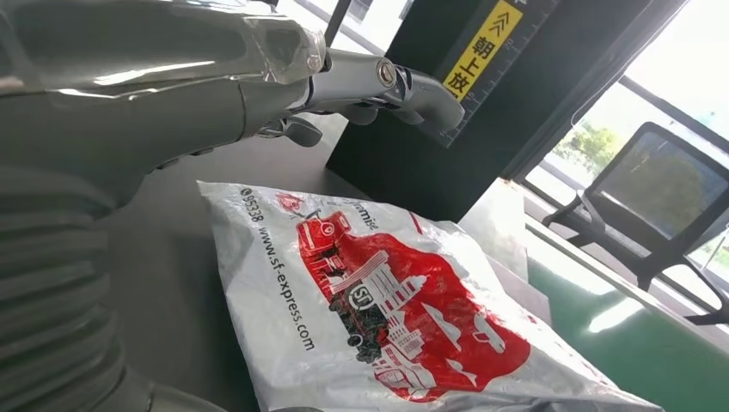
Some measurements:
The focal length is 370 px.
The point at column 418, row 204 lies at roughly 32.7 cm from the camera.
